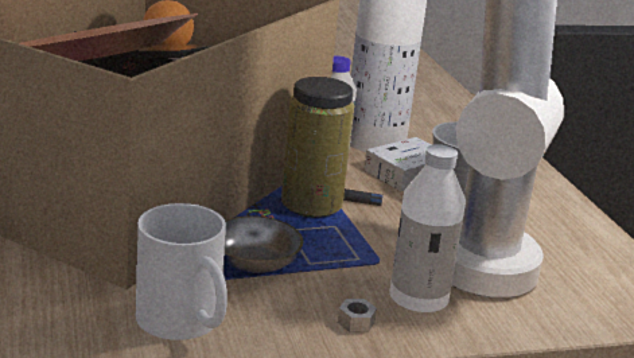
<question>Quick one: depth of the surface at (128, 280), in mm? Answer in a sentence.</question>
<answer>Relative to the camera, the surface at (128, 280) sits at a depth of 969mm.</answer>
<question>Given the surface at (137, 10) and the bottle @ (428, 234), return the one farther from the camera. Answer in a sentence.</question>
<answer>Between the surface at (137, 10) and the bottle @ (428, 234), the one lying at greater depth is the surface at (137, 10).</answer>
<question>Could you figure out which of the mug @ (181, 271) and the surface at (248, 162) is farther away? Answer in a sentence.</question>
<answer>Of the two, the mug @ (181, 271) and the surface at (248, 162), the farther is the surface at (248, 162).</answer>
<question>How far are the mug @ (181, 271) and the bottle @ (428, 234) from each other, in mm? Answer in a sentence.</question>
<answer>The vector from the mug @ (181, 271) to the bottle @ (428, 234) has a length of 242mm.</answer>
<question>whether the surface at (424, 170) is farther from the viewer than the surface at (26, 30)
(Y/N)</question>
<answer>N.</answer>
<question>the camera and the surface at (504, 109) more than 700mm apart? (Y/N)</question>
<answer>Y.</answer>
